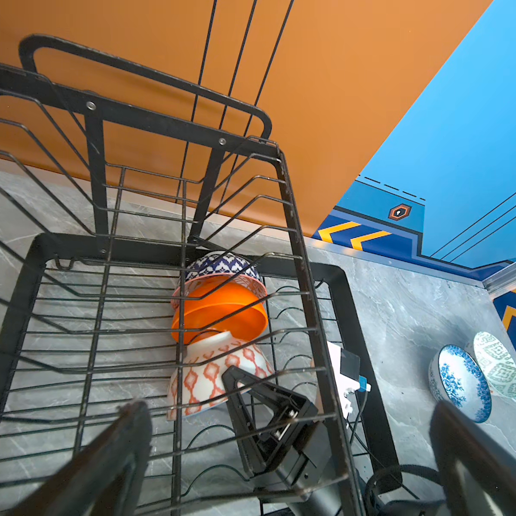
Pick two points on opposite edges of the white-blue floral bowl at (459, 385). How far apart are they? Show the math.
Real size ~ 12.8 cm
Opposite edges: (431, 362), (491, 398)
Size in the image = sqrt((491 - 431)**2 + (398 - 362)**2) = 70 px
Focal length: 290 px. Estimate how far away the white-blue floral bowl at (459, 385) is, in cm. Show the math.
Distance = focal length * real size / size in the image = 290 * 12.8 / 70 = 53.0 cm
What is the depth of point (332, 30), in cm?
32.9
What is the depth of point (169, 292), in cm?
41.0
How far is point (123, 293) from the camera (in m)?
0.383
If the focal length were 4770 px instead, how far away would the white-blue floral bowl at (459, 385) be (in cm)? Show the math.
Distance = focal length * real size / size in the image = 4770 * 12.8 / 70 = 872.2 cm
